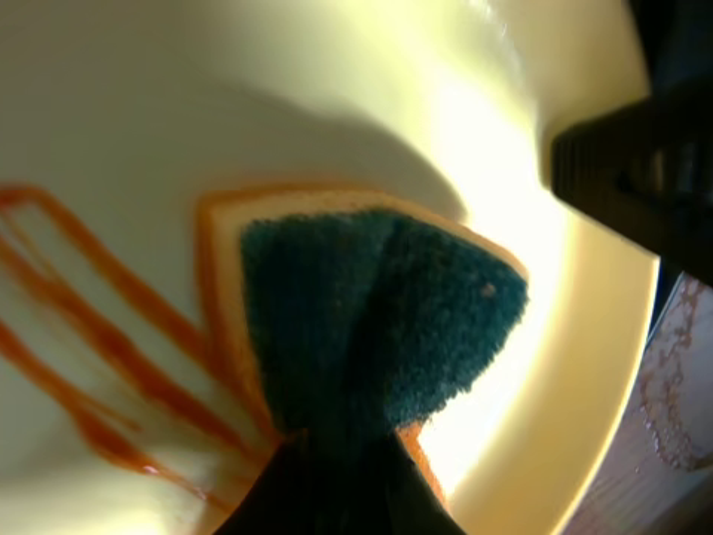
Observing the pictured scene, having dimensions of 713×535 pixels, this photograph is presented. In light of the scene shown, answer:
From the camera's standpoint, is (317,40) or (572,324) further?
(572,324)

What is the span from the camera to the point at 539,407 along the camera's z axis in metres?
0.129

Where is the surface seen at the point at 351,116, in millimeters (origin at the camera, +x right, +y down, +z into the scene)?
(-1, -30, 95)

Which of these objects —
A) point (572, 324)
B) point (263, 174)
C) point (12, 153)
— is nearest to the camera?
point (12, 153)

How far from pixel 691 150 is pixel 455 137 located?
0.042 meters

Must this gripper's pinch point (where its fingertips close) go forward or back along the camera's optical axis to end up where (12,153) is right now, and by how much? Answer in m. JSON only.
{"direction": "back", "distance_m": 0.023}

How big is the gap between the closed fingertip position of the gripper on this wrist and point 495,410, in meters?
0.051

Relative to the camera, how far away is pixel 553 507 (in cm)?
12.6

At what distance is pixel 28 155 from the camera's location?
0.073 metres

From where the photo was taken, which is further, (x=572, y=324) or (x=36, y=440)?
(x=572, y=324)

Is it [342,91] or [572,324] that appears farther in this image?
[572,324]

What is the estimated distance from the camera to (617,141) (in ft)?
0.299

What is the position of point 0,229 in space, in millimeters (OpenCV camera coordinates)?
(-55, -6, 71)

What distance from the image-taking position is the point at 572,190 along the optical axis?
0.102 m

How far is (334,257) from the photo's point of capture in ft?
0.308

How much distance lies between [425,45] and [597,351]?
0.087 m

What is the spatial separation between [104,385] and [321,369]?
0.124ft

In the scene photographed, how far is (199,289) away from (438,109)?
0.060m

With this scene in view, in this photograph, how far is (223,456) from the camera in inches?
3.64

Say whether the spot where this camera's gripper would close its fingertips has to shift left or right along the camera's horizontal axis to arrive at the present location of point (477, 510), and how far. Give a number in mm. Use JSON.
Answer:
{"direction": "right", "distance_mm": 36}

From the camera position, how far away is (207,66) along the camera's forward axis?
8.3 cm

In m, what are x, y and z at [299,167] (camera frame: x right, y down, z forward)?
(-0.011, -0.020, 0.095)

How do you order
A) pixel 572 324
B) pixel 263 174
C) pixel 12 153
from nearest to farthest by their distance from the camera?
pixel 12 153
pixel 263 174
pixel 572 324

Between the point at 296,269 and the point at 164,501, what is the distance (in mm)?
52

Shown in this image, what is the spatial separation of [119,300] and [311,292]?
0.034 meters

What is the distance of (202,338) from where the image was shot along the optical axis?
0.087 metres

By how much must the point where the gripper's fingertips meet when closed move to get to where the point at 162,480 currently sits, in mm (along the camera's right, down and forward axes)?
(-32, 7, -5)
